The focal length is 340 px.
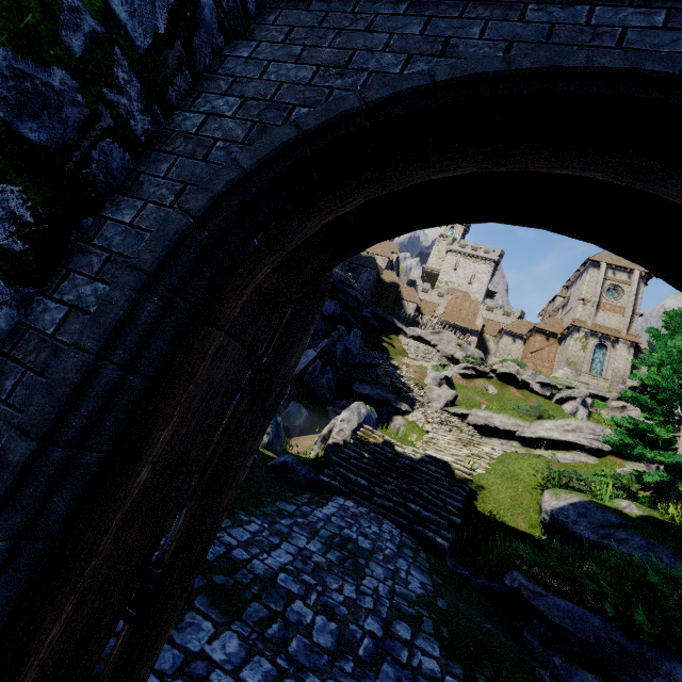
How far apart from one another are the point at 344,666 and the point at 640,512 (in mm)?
9711

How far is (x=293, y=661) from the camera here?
3113 millimetres

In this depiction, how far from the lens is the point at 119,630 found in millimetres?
2572

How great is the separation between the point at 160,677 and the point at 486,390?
29.0 m

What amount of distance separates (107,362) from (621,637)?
732cm

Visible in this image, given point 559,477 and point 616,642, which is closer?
point 616,642

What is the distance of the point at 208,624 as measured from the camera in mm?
3055

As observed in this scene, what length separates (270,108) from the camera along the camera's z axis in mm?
2145

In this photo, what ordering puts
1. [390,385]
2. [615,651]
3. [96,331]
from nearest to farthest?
[96,331]
[615,651]
[390,385]

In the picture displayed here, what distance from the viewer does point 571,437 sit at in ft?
55.0

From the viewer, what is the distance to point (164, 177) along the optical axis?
6.81 ft

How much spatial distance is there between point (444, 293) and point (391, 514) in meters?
59.8

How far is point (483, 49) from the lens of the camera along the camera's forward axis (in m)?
2.02

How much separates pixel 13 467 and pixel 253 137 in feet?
6.56

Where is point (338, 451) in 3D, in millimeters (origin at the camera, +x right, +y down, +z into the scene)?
(-91, 3760, 11625)

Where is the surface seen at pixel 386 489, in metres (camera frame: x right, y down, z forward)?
(1.28, 4.21, 9.66)

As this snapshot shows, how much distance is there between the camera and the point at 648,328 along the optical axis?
20.2m

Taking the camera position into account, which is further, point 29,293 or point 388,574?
point 388,574

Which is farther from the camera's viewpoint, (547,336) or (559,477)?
(547,336)

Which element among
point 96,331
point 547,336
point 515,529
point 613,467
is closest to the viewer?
point 96,331

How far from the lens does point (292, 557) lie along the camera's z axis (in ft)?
16.1

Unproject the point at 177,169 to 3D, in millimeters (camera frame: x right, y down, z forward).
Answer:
(-999, -1044, 2082)

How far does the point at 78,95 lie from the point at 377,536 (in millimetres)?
7661
